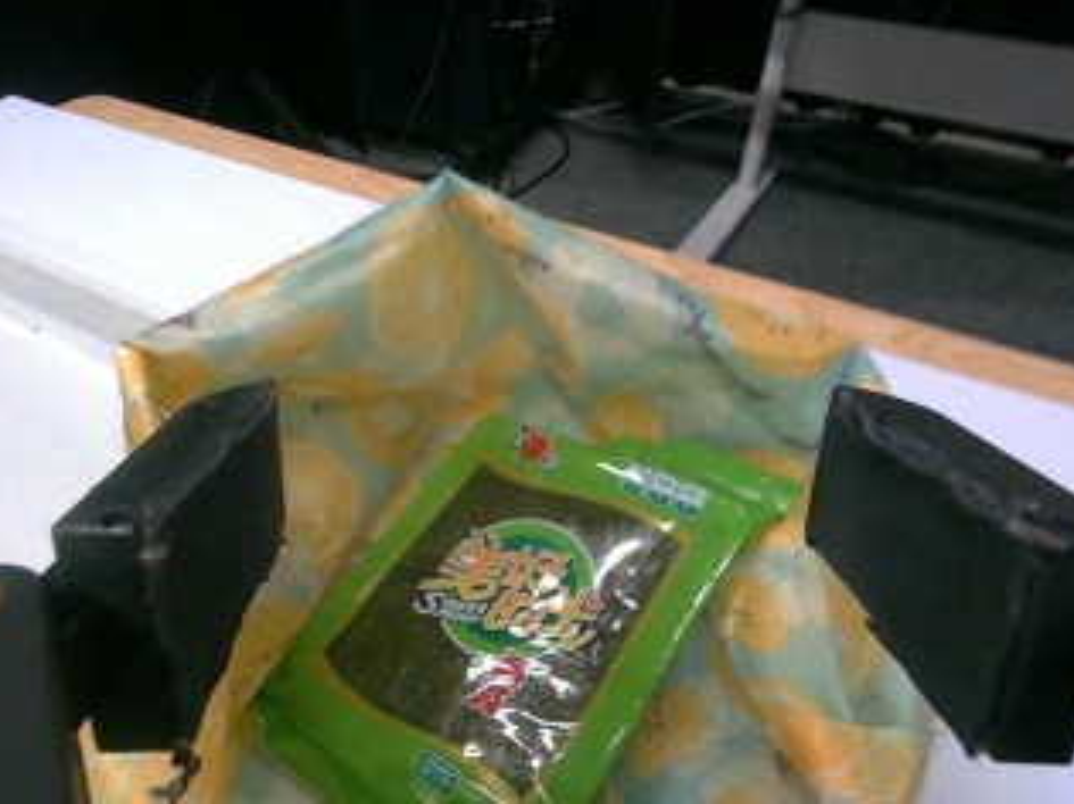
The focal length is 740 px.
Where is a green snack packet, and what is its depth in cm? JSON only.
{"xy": [461, 686], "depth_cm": 21.3}
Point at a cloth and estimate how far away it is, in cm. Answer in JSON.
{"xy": [461, 315], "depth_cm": 24.2}
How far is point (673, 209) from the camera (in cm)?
164.3
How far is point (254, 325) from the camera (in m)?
0.19
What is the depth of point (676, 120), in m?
1.87
